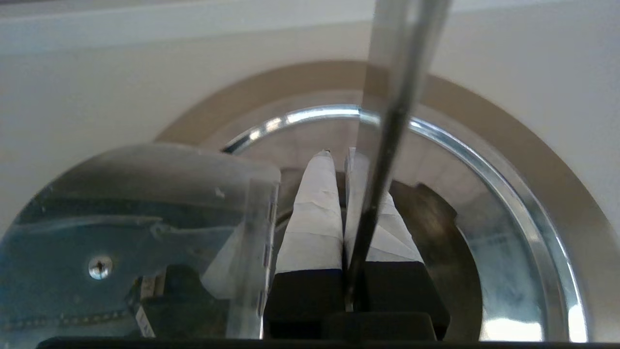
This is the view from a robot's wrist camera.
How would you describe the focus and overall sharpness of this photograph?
Somewhat soft and blurry

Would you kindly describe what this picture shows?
The picture shows a close view of a black gripper with white-wrapped fingers in front of a circular, reflective metal object, with a transparent, rounded panel fastened by a screw on the left.

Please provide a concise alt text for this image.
A gripper with white-covered fingertips is positioned over a shiny, round metallic object on a pale surface.

Depth estimate for the point seen at (513, 271), please. Answer in centimetres. A rough figure will do. Just the number.
19

